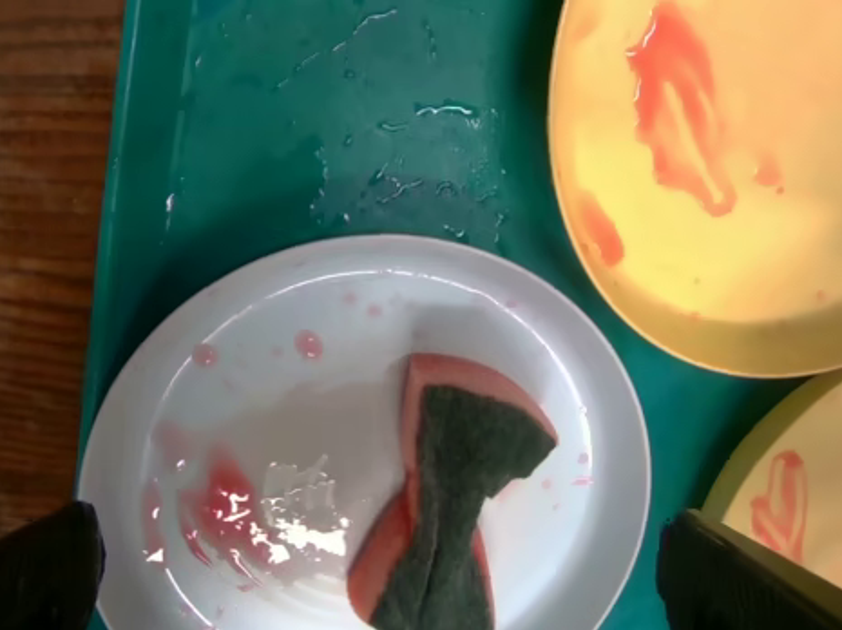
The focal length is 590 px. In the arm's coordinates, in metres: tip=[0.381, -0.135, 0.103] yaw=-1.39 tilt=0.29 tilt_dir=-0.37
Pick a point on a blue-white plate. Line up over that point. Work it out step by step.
Blue-white plate: pixel (254, 361)
Spot straight below the gripper: (332, 363)
Offset right in the image ~ -0.026 m
Offset up in the image ~ 0.002 m
Image right, in the arm's axes = (cos(yaw), sin(yaw)) = (cos(-1.39), sin(-1.39)) = (0.180, -0.984)
Image up, in the arm's axes = (-sin(yaw), cos(yaw)) = (0.984, 0.180)
Move = offset right * image right + offset up * image up = -0.026 * (0.180, -0.984) + 0.002 * (0.984, 0.180) = (-0.003, 0.026) m
New position = tip + move = (0.381, -0.135) + (-0.003, 0.026) = (0.378, -0.109) m
Length of the move = sqrt((-0.003)**2 + 0.026**2) = 0.026 m
Lined up before moving (within 0.02 m)? 0.026 >= 0.02, so no
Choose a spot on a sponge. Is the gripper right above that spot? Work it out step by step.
Sponge: pixel (453, 509)
Spot straight below the gripper: (332, 363)
Offset right in the image ~ 0.034 m
Offset up in the image ~ -0.040 m
Image right, in the arm's axes = (cos(yaw), sin(yaw)) = (cos(-1.39), sin(-1.39)) = (0.180, -0.984)
Image up, in the arm's axes = (-sin(yaw), cos(yaw)) = (0.984, 0.180)
Move = offset right * image right + offset up * image up = 0.034 * (0.180, -0.984) + (-0.040) * (0.984, 0.180) = (-0.033, -0.041) m
New position = tip + move = (0.381, -0.135) + (-0.033, -0.041) = (0.348, -0.176) m
Length of the move = sqrt((-0.033)**2 + (-0.041)**2) = 0.053 m
Lined up (within 0.02 m)? 0.053 >= 0.02, so no
